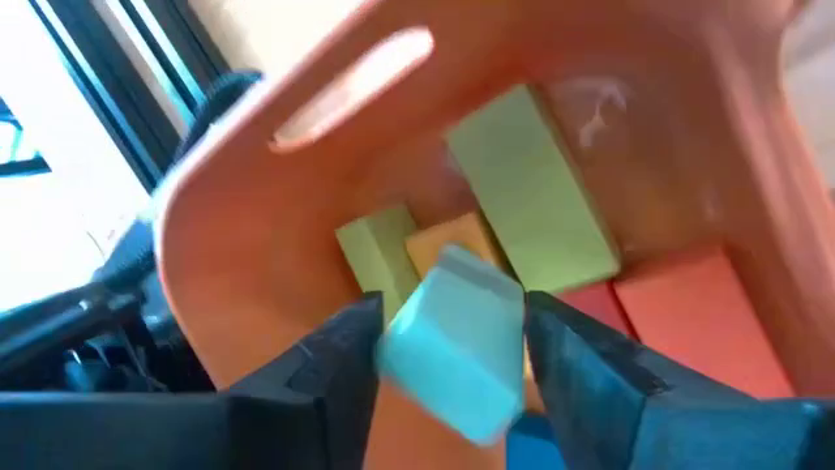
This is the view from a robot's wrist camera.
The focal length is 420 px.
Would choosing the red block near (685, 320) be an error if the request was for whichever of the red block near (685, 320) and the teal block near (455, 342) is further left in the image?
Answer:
yes
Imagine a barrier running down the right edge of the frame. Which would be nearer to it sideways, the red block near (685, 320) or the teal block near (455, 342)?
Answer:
the red block
